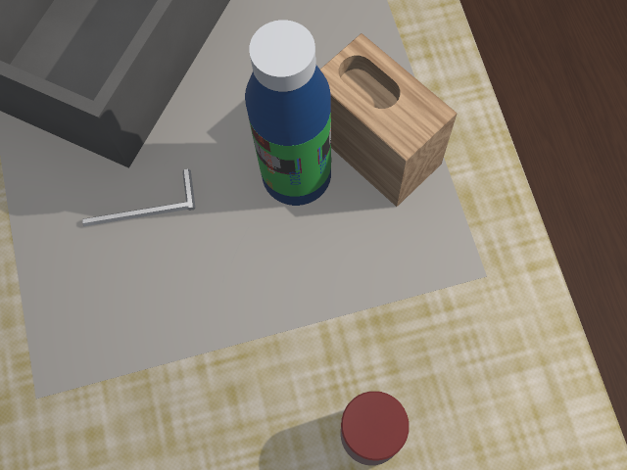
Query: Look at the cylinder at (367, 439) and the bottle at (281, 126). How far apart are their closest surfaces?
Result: 12.5 cm
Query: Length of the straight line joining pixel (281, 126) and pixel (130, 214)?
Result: 13.8 cm
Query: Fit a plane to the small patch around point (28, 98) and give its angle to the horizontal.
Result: 90°
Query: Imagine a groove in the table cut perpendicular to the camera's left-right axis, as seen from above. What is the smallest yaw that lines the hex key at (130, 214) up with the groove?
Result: 85°
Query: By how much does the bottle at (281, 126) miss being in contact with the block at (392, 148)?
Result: 0.6 cm
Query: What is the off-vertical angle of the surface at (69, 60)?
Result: 90°
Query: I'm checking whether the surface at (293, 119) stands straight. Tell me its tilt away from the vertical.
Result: 17°
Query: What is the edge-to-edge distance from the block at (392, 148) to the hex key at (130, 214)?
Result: 8.1 cm
